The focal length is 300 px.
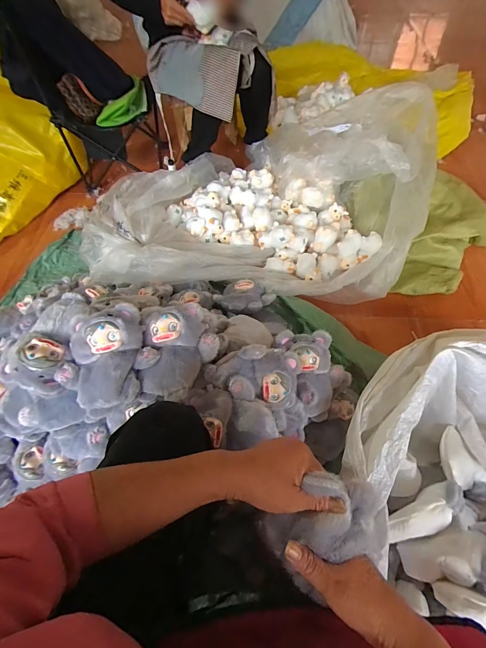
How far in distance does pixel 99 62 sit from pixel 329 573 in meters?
1.475

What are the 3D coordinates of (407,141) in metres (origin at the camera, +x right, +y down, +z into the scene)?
(0.545, -0.606, 1.013)

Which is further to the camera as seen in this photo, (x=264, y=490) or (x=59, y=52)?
(x=59, y=52)

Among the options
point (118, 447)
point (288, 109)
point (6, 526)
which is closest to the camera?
point (6, 526)

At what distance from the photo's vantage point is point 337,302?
971mm

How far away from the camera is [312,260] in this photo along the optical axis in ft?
3.333

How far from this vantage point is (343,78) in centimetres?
150.3

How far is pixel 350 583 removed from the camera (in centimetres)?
29.0

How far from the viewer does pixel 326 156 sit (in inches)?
40.61

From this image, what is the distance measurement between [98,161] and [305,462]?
1432mm

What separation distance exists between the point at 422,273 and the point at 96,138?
1318 millimetres

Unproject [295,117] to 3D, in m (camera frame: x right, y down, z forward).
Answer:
(0.250, -0.987, 1.458)

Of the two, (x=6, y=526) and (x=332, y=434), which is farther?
(x=332, y=434)

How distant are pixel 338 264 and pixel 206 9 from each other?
923mm

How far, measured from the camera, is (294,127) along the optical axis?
1.165 metres

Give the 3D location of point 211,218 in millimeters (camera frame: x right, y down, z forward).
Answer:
(-107, -356, 1027)

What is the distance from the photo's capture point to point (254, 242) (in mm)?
1041

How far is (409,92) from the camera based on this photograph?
3.560 feet

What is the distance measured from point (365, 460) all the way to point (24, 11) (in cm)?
140.9

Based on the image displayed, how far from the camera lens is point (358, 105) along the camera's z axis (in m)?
1.160

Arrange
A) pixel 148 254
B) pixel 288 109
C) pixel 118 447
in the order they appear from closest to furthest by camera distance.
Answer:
1. pixel 118 447
2. pixel 148 254
3. pixel 288 109
